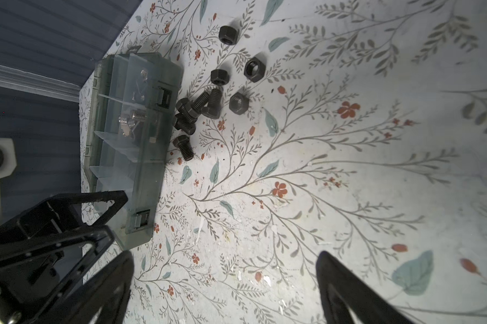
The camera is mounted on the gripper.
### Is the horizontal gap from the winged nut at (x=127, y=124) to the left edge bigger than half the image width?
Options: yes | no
no

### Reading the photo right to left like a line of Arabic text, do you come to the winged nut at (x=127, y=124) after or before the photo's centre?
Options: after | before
after

